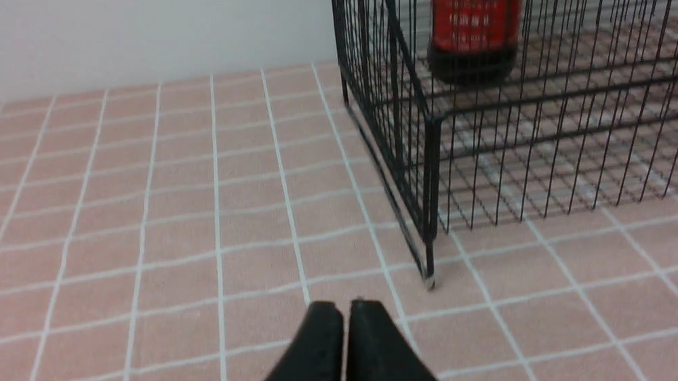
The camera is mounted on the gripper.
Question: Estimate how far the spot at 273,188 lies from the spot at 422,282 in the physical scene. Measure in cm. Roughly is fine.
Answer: around 14 centimeters

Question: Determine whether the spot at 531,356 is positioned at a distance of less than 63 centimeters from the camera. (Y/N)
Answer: Y

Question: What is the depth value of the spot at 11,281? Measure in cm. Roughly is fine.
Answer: around 38 centimeters

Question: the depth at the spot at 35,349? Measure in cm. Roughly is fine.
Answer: around 33 centimeters

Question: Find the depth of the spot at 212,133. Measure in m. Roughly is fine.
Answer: around 0.51 meters

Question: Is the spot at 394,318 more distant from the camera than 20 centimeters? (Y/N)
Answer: Y

